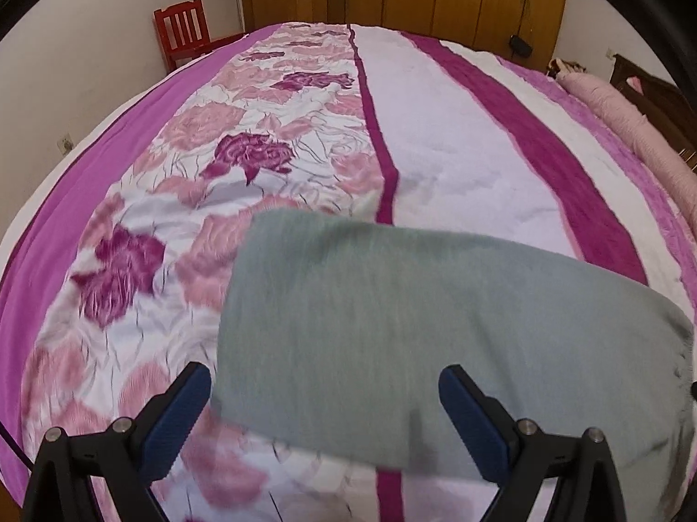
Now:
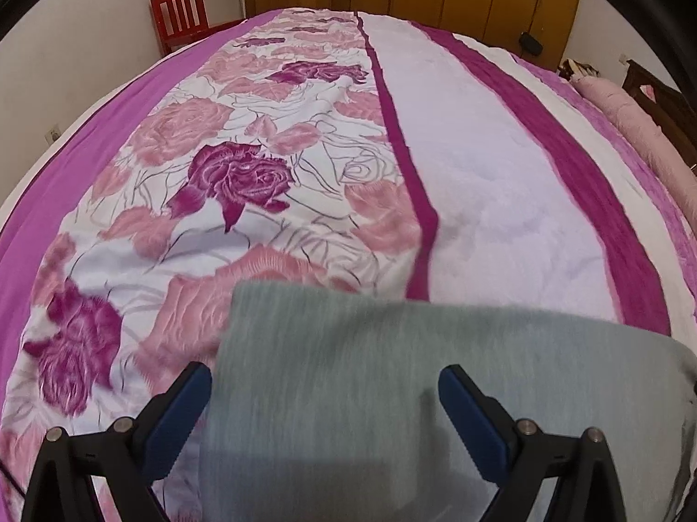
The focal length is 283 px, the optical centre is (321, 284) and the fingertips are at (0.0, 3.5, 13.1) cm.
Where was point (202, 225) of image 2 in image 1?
[229, 180]
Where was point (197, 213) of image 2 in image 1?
[225, 175]
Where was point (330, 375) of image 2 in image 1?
[319, 268]
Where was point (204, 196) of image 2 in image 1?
[229, 165]
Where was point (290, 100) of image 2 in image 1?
[290, 103]
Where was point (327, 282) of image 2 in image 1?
[317, 208]
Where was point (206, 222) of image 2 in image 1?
[233, 179]
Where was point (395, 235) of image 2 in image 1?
[365, 184]
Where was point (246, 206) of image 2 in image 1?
[261, 169]
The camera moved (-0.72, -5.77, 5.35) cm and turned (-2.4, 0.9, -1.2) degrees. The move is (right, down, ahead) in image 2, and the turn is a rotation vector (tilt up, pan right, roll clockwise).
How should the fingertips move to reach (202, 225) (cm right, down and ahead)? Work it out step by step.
In image 1: (229, 180)
Lens distortion: too large to triangulate
Estimated depth ≈ 14.5 cm
Right of the camera ≈ -6.6 cm
Down from the camera ≈ -3.3 cm
From the fingertips = (right, down, depth) − fingertips = (-6.6, -3.3, 14.5) − (0.0, 3.5, 13.1) = (-6.6, -6.8, 1.4) cm
Between the fingers? no
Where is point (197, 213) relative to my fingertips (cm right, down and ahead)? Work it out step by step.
In image 1: (225, 175)
Lens distortion: too large to triangulate
Estimated depth ≈ 15.0 cm
Right of the camera ≈ -7.2 cm
Down from the camera ≈ -4.2 cm
From the fingertips = (right, down, depth) − fingertips = (-7.2, -4.2, 15.0) − (0.0, 3.5, 13.1) = (-7.2, -7.7, 1.9) cm
Between the fingers? no
